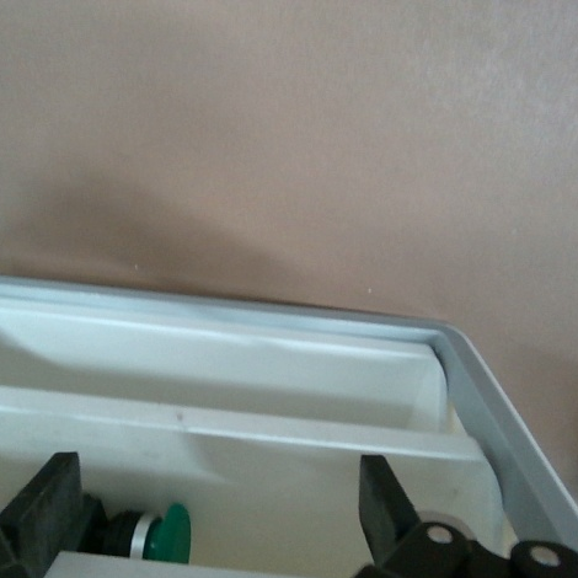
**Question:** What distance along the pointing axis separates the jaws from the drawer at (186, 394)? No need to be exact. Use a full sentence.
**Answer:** Along the gripper's pointing direction, the drawer at (186, 394) lies ahead of the fingertips by 9 centimeters.

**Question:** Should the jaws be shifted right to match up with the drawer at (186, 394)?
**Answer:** No

